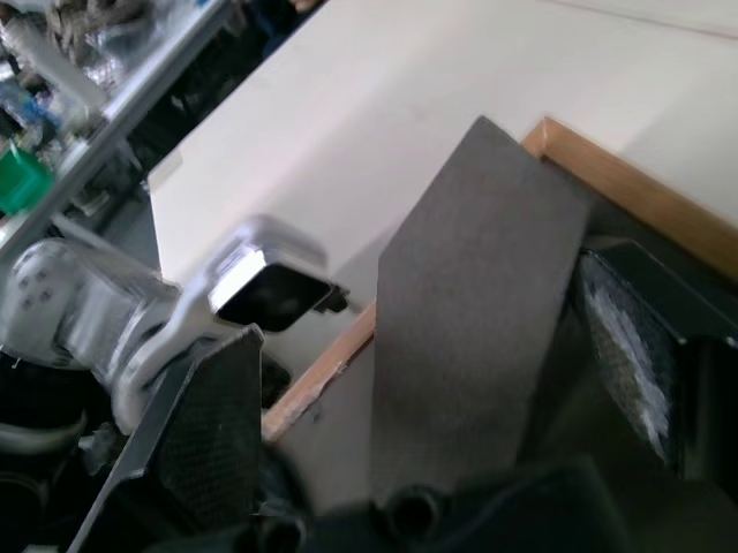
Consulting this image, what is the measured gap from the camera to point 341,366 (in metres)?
0.151

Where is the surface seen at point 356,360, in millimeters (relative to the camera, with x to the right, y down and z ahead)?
(-2, 28, 151)

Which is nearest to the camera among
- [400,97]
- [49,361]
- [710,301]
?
[710,301]

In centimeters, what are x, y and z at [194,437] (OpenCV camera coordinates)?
(-2.7, 2.6, 7.2)

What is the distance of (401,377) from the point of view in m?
0.105

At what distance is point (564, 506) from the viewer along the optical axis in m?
0.047

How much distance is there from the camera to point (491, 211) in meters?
0.105

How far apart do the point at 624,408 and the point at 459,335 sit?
0.034m

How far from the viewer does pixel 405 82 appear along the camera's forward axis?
0.385 metres

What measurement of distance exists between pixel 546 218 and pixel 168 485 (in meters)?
0.091

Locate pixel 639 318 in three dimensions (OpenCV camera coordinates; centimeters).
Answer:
(4.3, 0.7, 7.0)

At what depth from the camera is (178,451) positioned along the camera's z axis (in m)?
0.068

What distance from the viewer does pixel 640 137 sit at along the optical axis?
0.808 ft

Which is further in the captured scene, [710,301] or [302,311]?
[302,311]

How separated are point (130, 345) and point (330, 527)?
0.563ft

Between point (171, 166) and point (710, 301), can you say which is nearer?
point (710, 301)

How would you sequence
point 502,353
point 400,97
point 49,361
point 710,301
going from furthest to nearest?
point 400,97 → point 49,361 → point 502,353 → point 710,301

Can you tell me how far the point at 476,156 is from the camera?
0.339 feet

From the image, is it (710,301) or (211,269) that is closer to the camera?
(710,301)

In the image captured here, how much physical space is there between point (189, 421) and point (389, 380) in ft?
0.155

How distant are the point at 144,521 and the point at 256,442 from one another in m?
0.030

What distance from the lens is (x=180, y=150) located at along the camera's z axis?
51.7 cm

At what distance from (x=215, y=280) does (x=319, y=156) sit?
22.1 cm
